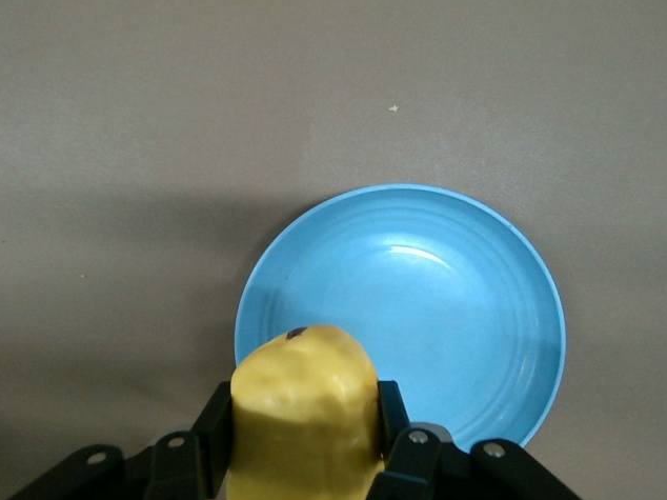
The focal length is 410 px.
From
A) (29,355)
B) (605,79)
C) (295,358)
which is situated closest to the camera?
(295,358)

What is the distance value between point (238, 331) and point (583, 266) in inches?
8.57

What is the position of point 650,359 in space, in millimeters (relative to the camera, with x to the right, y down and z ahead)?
(204, 70, 258)

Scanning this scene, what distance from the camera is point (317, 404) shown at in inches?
5.22

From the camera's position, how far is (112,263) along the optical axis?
0.884ft

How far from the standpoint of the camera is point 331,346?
0.484 feet

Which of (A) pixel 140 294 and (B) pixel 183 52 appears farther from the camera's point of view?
(A) pixel 140 294

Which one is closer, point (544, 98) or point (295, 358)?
point (295, 358)

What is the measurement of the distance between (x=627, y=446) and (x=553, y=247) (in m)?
0.144

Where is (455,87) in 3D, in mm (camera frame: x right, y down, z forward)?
(73, -98, 244)

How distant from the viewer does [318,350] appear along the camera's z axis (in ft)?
0.477

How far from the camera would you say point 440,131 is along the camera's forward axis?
9.76 inches

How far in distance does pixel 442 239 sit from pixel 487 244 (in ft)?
0.087

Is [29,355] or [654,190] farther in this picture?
[29,355]

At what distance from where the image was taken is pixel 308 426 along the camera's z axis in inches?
5.17

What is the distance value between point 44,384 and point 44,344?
0.096 feet

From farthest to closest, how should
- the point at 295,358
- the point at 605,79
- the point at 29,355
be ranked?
the point at 29,355, the point at 605,79, the point at 295,358

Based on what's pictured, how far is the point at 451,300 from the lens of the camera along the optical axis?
10.03 inches

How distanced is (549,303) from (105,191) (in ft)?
0.934

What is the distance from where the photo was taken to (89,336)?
27.7cm

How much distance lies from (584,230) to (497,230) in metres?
0.063

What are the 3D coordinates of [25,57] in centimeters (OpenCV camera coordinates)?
(-19.4, -12.1, 25.6)

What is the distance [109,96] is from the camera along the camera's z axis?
10.08 inches
